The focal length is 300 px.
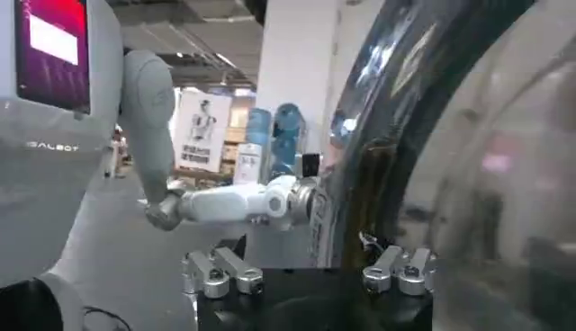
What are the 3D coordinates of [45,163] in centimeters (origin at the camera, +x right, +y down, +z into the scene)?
(-26.7, -0.9, 32.0)

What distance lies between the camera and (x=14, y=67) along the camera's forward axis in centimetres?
27.4

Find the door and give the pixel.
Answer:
[396,136]

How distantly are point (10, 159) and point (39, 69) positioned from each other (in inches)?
3.66

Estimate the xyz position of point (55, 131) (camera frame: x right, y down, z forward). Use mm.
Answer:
(-254, -43, 316)

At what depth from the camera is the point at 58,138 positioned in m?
0.322

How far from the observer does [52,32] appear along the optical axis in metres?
0.308

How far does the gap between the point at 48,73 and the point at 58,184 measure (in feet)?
0.419

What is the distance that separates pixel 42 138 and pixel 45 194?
7.3cm

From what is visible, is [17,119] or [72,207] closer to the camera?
[17,119]

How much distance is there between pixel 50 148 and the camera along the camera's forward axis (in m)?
0.318

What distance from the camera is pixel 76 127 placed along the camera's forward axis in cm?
33.9

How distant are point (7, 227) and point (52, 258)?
83 mm

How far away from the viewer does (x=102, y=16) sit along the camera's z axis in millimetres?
374

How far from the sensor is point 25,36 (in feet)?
0.925

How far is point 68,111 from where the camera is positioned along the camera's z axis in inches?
12.89
